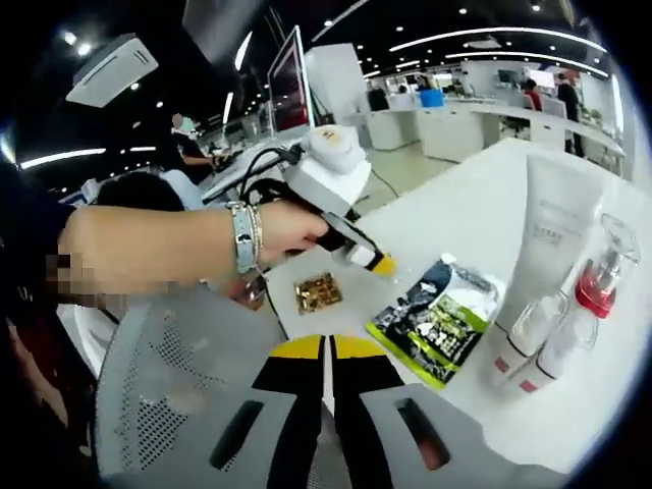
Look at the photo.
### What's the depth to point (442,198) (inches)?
16.2

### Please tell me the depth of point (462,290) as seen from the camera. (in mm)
223

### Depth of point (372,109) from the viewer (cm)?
311.4

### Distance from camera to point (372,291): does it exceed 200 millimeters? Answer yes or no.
Yes.

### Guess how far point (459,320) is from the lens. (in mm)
195

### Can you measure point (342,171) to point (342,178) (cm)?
1.0

